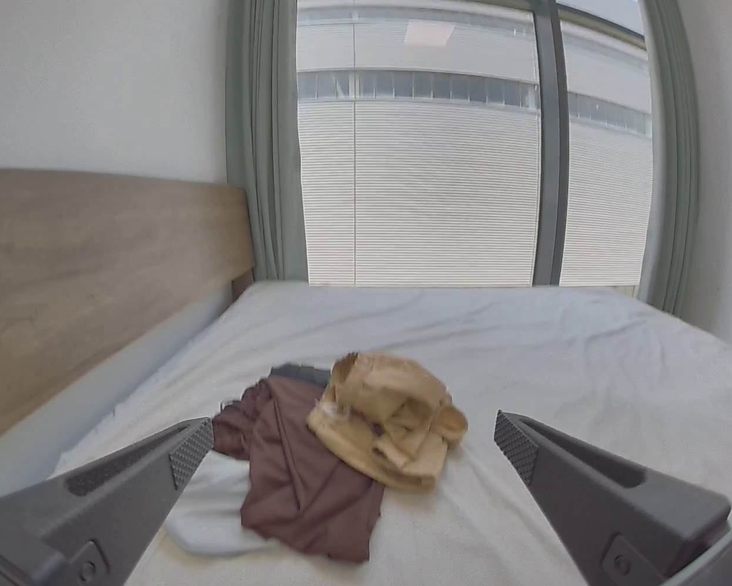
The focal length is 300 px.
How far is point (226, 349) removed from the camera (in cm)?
78.0

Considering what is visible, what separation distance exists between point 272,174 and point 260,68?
0.515 m

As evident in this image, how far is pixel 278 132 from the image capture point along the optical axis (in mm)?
1239

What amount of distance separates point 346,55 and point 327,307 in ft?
4.310

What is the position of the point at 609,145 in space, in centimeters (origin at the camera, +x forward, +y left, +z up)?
(138.5, -145.0, 83.0)

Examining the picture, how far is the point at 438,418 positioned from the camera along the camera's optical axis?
53.4 centimetres

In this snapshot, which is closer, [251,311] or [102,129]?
[102,129]

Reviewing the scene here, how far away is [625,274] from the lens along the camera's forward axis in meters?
1.584

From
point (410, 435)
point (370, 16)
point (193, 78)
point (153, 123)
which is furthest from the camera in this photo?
point (370, 16)

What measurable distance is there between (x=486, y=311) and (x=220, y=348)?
0.950 m

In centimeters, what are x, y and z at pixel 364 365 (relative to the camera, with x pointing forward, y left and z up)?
(51.8, 0.3, -12.4)

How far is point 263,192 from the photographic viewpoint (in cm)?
132.3

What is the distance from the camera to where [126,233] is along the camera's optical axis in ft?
1.919

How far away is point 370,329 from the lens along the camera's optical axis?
98.1cm

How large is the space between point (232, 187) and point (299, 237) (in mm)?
397

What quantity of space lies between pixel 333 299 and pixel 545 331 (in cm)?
81.8

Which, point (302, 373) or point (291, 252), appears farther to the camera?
point (291, 252)

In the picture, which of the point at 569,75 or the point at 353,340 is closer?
the point at 353,340

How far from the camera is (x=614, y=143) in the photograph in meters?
1.380

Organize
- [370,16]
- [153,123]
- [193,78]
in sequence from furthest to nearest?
[370,16], [193,78], [153,123]

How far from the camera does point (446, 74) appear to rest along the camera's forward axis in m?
1.367

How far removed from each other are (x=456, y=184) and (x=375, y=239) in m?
0.529

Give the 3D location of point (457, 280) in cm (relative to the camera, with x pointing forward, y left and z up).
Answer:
(167.1, -51.5, 6.9)
